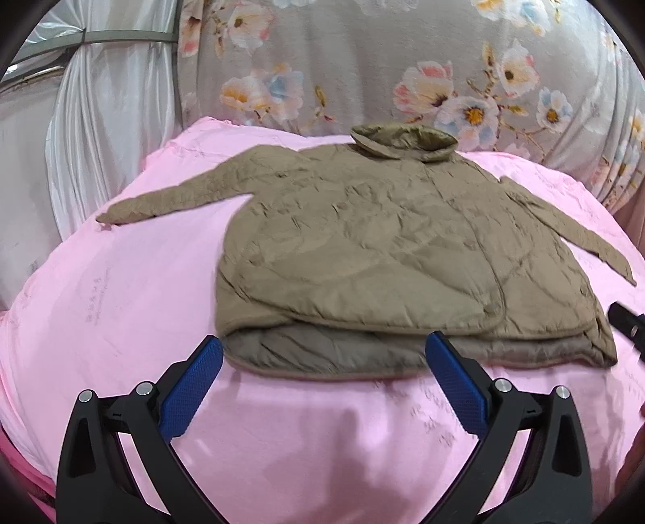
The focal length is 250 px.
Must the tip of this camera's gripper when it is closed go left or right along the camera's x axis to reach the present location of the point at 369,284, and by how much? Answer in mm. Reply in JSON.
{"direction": "right", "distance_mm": 35}

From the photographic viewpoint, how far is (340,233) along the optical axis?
0.266m

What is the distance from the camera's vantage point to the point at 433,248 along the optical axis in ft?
0.744

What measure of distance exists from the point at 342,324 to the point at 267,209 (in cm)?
20.2

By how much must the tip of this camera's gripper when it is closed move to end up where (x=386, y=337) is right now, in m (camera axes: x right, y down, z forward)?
(0.043, 0.016, 0.026)

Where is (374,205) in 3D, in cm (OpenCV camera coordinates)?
(6.7, -7.3, 31.2)

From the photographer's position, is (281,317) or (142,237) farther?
(142,237)

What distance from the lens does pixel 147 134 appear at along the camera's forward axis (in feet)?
1.647

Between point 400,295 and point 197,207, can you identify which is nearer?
point 400,295

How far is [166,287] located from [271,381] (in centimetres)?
16.2

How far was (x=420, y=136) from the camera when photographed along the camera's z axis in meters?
0.525

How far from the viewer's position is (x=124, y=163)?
445 millimetres

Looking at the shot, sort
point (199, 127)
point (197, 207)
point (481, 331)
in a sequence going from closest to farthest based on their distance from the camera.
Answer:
point (481, 331) < point (197, 207) < point (199, 127)

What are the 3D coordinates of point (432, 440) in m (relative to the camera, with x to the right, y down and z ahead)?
(0.073, 0.119, 0.121)

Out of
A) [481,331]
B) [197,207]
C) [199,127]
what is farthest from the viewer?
[199,127]

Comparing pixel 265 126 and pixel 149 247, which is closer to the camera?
pixel 149 247

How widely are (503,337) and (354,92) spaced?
0.698m

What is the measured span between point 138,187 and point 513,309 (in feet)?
2.273

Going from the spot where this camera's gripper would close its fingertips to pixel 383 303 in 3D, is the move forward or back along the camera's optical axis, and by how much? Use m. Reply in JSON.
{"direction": "forward", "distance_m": 0.035}

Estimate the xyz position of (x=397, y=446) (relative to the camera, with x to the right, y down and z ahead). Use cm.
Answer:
(4.8, 11.8, 12.0)

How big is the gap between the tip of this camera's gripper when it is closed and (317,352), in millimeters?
34

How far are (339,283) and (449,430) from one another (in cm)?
14.0

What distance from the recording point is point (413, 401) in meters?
0.146

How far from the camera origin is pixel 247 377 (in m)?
0.156

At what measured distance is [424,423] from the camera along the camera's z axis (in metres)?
0.132

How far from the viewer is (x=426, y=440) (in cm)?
12.1

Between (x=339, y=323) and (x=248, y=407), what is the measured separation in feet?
0.282
